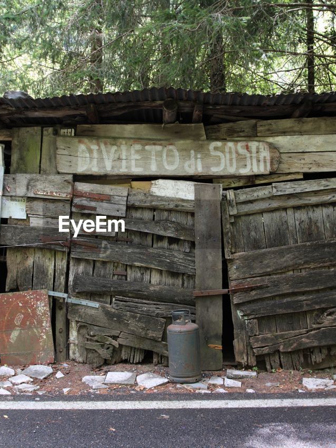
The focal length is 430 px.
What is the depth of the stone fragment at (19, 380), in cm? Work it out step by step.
Edge pixels: (9, 381), (31, 378)
True size ≈ 27.8 cm
Size in pixels = √((31 - 9)² + (381 - 378)²) = 22 px
Depth = focal length × true size / size in pixels = 430 × 27.8 / 22 = 543.4 cm
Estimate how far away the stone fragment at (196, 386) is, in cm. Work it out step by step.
Edge pixels: (182, 385), (207, 385)
True size ≈ 30.1 cm
Size in pixels = 207 - 182 = 25 px
Depth = focal length × true size / size in pixels = 430 × 30.1 / 25 = 517.7 cm
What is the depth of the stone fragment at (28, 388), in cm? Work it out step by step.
Edge pixels: (14, 386), (38, 389)
True size ≈ 28.7 cm
Size in pixels = √((38 - 14)² + (389 - 386)²) = 24 px
Depth = focal length × true size / size in pixels = 430 × 28.7 / 24 = 514.2 cm
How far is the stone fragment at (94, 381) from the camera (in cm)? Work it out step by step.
Edge pixels: (81, 380), (104, 380)
True size ≈ 28.0 cm
Size in pixels = 104 - 81 = 23 px
Depth = focal length × true size / size in pixels = 430 × 28.0 / 23 = 523.5 cm
